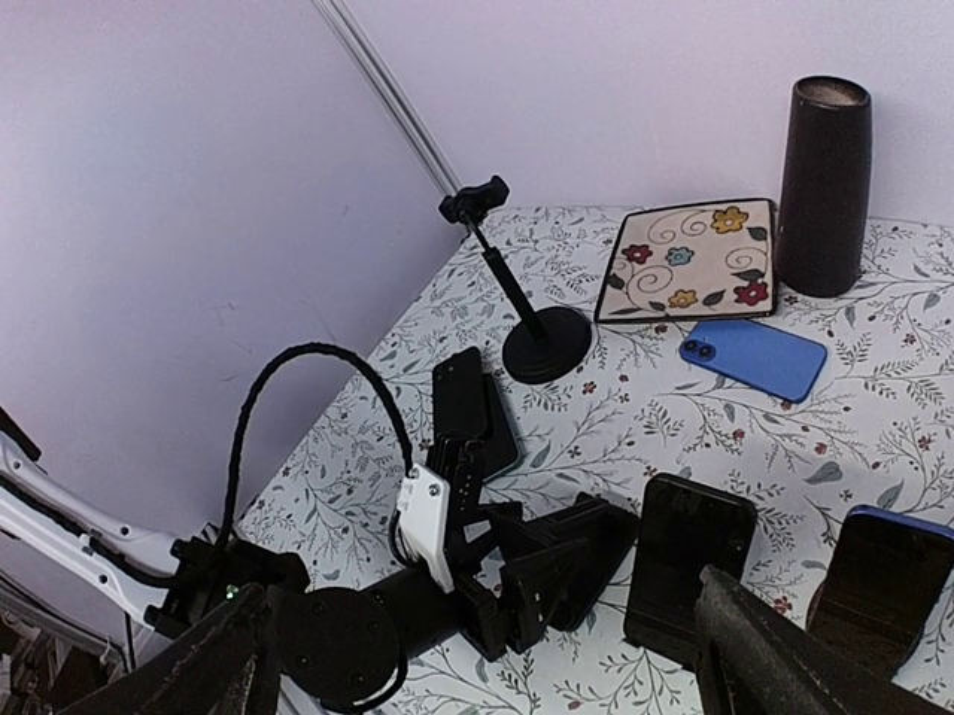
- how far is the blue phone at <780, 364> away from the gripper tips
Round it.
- about 44 centimeters
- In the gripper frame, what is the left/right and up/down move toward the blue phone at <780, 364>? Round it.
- 29 centimeters to the right and 10 centimeters down
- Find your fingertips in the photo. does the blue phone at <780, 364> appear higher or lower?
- higher
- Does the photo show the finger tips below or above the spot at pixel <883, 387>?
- below
